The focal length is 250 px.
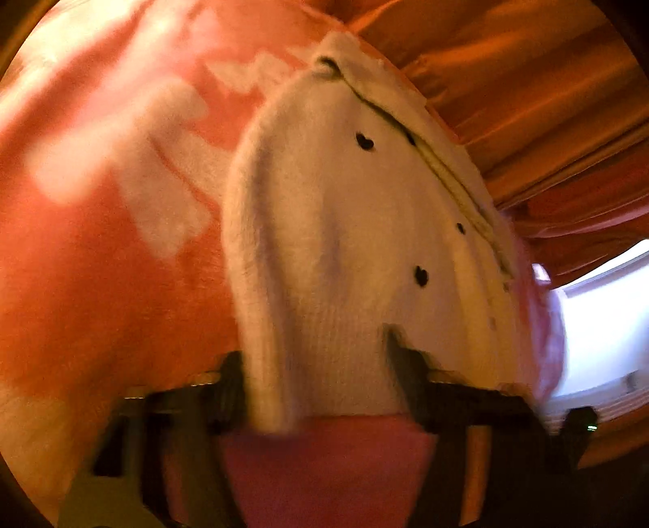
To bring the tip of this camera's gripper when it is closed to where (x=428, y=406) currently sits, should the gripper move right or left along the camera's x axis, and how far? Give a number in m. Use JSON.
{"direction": "right", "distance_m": 0.031}

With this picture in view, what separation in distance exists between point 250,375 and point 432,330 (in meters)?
0.159

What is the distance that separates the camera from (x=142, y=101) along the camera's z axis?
0.317ft

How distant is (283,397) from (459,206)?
33.3 centimetres

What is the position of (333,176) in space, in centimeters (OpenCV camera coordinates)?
(0.7, -6.2, 16.7)

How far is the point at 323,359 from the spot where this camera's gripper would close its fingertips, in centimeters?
1.6

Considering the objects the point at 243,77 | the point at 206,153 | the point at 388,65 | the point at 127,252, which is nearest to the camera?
the point at 127,252

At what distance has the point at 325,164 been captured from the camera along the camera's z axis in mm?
166

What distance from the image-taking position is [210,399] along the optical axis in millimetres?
62

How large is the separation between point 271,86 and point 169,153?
0.389ft

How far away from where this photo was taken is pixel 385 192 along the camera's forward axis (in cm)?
20.1

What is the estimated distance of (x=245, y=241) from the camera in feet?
0.361

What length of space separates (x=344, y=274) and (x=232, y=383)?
0.093 m

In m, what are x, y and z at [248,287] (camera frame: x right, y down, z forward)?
(-0.032, 0.010, 0.104)

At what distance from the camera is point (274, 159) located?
0.140 m

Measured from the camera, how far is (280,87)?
174 mm

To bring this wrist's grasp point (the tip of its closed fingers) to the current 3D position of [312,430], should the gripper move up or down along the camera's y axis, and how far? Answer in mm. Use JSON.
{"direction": "down", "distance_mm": 48}

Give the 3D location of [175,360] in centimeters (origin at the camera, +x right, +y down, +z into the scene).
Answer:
(-5.9, 3.8, 8.2)

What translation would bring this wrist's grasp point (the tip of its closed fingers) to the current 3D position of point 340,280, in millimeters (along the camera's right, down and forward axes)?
(10, -26, 14)

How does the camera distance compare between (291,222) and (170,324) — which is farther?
(291,222)

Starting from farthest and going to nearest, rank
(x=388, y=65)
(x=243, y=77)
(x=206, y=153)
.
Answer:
(x=388, y=65)
(x=243, y=77)
(x=206, y=153)

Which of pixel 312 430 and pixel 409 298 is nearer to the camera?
pixel 312 430

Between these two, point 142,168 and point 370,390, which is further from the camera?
point 370,390

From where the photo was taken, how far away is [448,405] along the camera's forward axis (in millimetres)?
57

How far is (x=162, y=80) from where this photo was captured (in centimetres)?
10.7

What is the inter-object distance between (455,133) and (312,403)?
2.100 feet

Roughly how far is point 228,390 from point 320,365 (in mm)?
59
